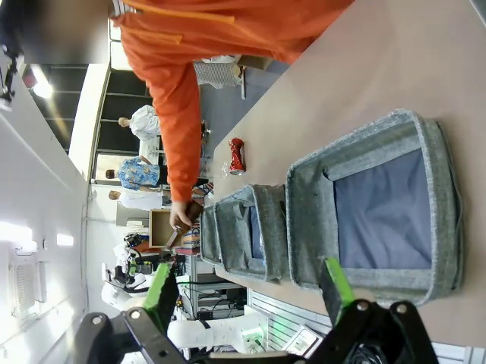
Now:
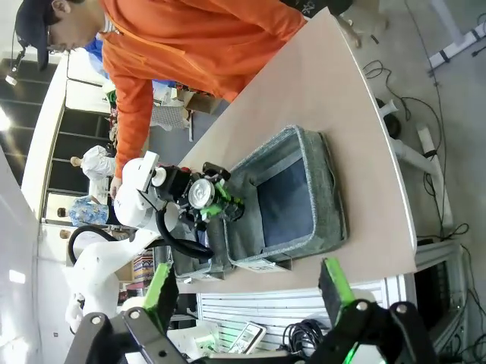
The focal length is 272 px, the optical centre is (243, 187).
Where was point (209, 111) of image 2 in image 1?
[263, 67]
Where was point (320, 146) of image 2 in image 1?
[443, 149]
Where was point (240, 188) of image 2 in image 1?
[310, 181]
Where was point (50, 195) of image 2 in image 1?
[99, 155]
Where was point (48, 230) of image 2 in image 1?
[97, 190]
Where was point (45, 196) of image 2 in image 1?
[94, 157]
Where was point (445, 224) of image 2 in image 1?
out of view
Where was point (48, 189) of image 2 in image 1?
[98, 149]
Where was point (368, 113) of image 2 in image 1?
out of view
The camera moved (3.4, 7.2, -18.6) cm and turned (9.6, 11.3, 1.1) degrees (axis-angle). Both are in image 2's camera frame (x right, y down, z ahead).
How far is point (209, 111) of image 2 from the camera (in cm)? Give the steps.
Same point in image 1: (263, 67)
Lens distortion: too large to triangulate
Estimated depth ≈ 301.4 cm
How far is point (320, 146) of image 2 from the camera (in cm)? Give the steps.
Same point in image 1: (443, 149)
Lens distortion: too large to triangulate
Estimated depth ≈ 47.9 cm
